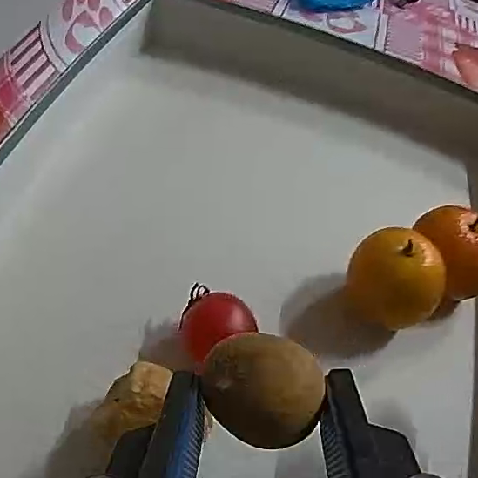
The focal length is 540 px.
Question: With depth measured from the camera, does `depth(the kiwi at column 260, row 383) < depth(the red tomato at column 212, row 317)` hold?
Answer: yes

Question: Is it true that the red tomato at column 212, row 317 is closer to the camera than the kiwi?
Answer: no

